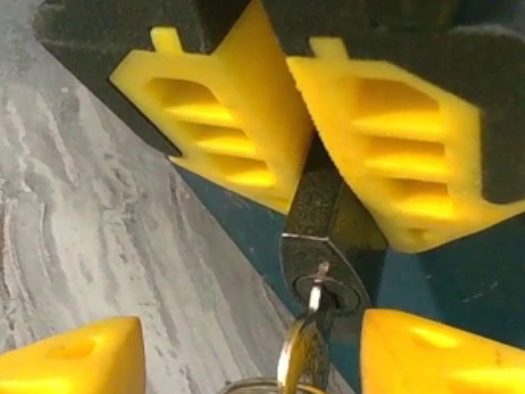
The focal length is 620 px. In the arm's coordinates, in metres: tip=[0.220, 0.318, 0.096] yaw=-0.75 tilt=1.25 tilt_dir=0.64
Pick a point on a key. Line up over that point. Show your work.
Key: pixel (298, 359)
Going straight down, the gripper lands at: (254, 345)
Offset right in the picture ~ 0.007 m
Offset up in the picture ~ -0.002 m
Picture right, in the arm's axes = (cos(yaw), sin(yaw)) = (cos(-0.75), sin(-0.75)) = (0.732, -0.682)
Picture up, in the arm's axes = (-sin(yaw), cos(yaw)) = (0.682, 0.732)
Move = offset right * picture right + offset up * picture up = 0.007 * (0.732, -0.682) + (-0.002) * (0.682, 0.732) = (0.004, -0.006) m
Goal = tip + move = (0.220, 0.318) + (0.004, -0.006) = (0.224, 0.312) m
Distance to move = sqrt(0.004**2 + (-0.006)**2) = 0.007 m
Already lined up (within 0.02 m)? 0.007 < 0.02, so yes
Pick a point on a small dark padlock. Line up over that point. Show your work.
Small dark padlock: pixel (322, 224)
Going straight down, the gripper lands at: (254, 345)
Offset right in the picture ~ 0.002 m
Offset up in the picture ~ 0.011 m
Picture right, in the arm's axes = (cos(yaw), sin(yaw)) = (cos(-0.75), sin(-0.75)) = (0.732, -0.682)
Picture up, in the arm's axes = (-sin(yaw), cos(yaw)) = (0.682, 0.732)
Move = offset right * picture right + offset up * picture up = 0.002 * (0.732, -0.682) + 0.011 * (0.682, 0.732) = (0.009, 0.007) m
Goal = tip + move = (0.220, 0.318) + (0.009, 0.007) = (0.229, 0.325) m
Distance to move = sqrt(0.009**2 + 0.007**2) = 0.011 m
Already lined up (within 0.02 m)? 0.011 < 0.02, so yes
